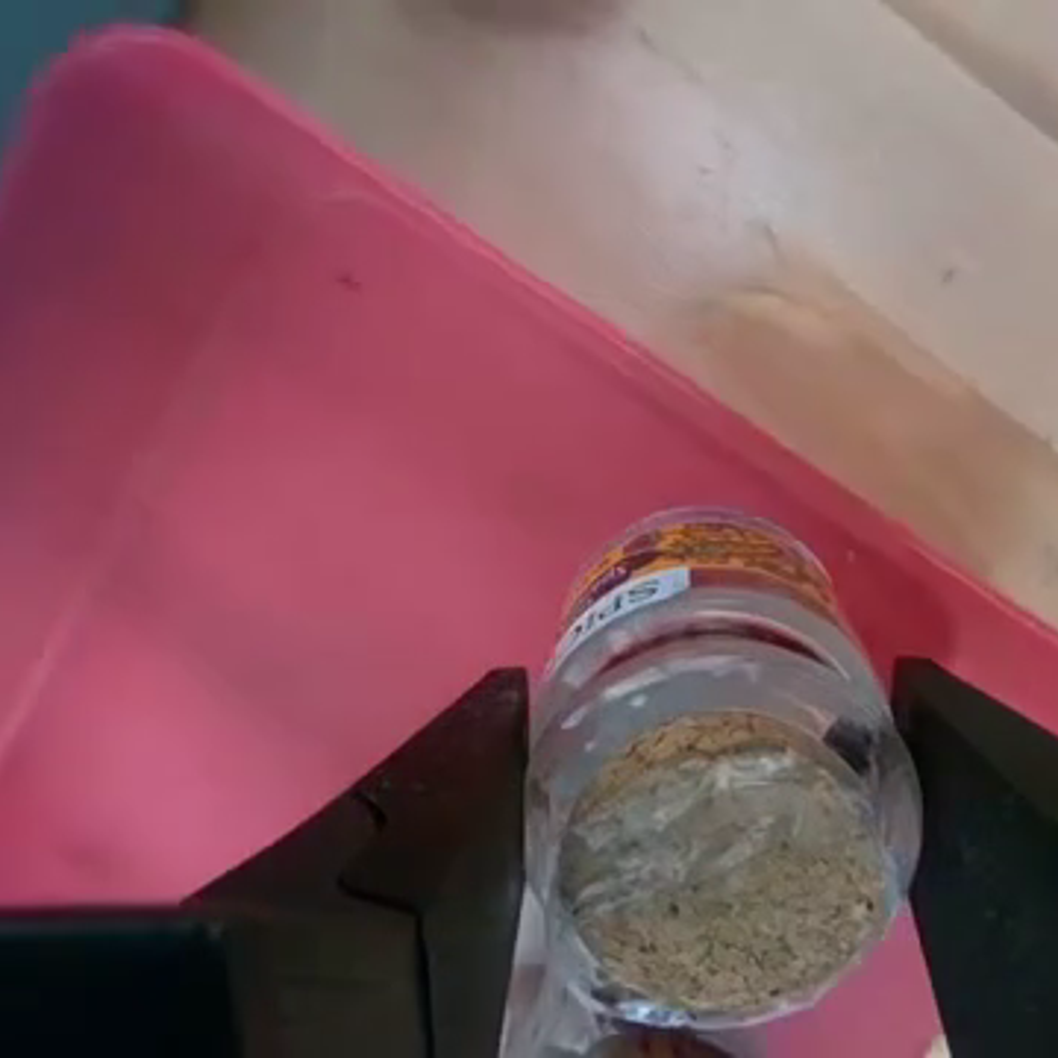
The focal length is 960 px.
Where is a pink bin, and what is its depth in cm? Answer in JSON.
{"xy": [192, 589], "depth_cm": 21.5}
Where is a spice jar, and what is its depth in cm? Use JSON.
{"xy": [724, 780], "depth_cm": 8.2}
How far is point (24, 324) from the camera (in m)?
0.189
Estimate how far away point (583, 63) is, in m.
0.183
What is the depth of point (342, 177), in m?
0.190
